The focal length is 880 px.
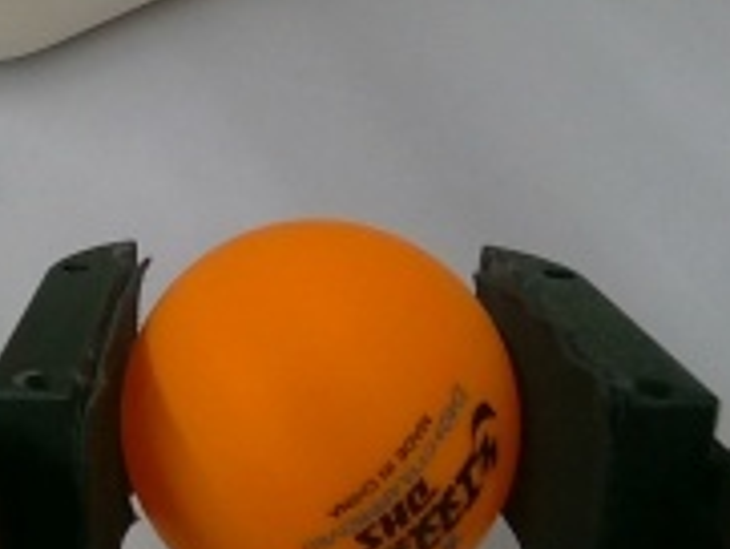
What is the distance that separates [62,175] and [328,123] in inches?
2.23

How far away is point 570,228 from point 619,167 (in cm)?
1.7

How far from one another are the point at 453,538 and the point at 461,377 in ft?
0.041

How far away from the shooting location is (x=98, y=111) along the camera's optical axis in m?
0.183

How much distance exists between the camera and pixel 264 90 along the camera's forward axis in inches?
7.36

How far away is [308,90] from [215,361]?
12.9 cm

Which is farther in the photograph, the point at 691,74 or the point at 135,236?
the point at 691,74

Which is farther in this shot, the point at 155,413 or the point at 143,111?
the point at 143,111

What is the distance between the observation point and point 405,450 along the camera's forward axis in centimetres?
6.7

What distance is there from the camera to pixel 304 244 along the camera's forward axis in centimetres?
7.3

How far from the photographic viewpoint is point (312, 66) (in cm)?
19.1

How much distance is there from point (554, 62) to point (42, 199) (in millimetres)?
111

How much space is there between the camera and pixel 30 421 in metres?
0.058

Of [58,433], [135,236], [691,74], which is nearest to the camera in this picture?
[58,433]

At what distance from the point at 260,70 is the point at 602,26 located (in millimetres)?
74

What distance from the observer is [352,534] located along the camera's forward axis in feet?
0.217

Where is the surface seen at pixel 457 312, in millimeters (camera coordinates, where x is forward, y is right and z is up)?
(75, 7, -3)

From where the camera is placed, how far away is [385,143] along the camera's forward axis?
182 mm

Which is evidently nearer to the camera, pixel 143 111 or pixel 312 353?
pixel 312 353

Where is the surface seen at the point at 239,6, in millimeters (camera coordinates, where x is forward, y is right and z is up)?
(198, -29, 62)

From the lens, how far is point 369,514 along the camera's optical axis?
66 mm

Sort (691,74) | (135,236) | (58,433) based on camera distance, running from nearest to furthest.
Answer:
(58,433) < (135,236) < (691,74)

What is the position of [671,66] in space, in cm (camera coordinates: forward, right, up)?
(19.3, 6.3, 4.3)
